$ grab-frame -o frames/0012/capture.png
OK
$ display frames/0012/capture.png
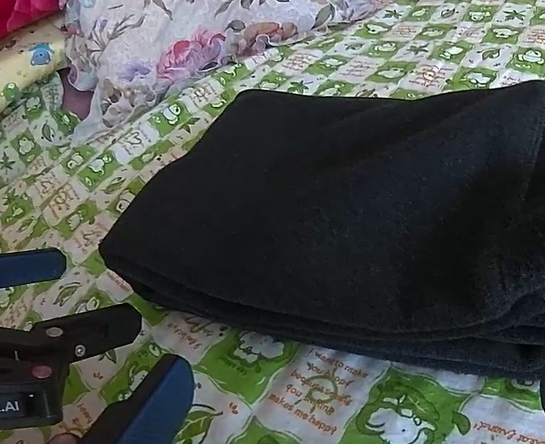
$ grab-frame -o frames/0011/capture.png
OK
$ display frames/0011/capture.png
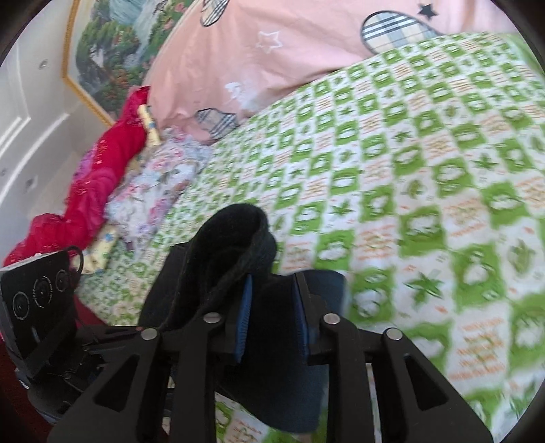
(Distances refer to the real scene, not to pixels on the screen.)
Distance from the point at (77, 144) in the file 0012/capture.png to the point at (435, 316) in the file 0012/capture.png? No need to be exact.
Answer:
19 inches
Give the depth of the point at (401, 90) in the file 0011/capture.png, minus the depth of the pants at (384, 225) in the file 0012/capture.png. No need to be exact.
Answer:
3 inches
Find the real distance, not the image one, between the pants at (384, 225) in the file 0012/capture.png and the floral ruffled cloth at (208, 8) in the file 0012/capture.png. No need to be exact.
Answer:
19 inches
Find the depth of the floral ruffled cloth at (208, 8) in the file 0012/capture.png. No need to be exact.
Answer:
20 inches
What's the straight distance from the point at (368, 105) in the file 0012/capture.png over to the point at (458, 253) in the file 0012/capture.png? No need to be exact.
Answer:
4 inches
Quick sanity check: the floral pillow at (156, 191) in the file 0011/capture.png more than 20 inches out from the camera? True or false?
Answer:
true
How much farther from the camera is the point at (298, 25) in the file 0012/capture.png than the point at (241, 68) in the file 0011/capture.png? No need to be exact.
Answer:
5 inches
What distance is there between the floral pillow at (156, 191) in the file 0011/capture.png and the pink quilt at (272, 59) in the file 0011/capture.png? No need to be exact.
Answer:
21 inches
